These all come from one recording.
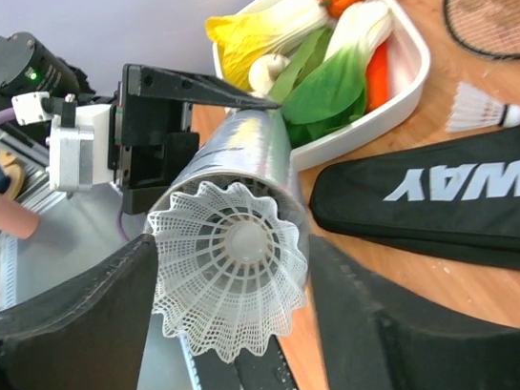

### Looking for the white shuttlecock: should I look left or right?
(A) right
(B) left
(A)

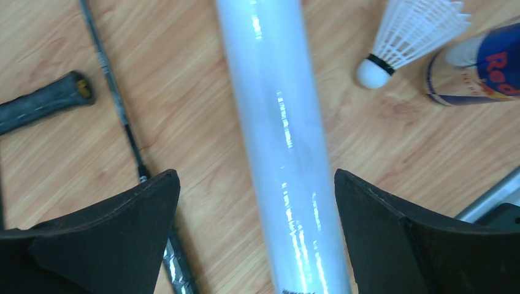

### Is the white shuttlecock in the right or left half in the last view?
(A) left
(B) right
(B)

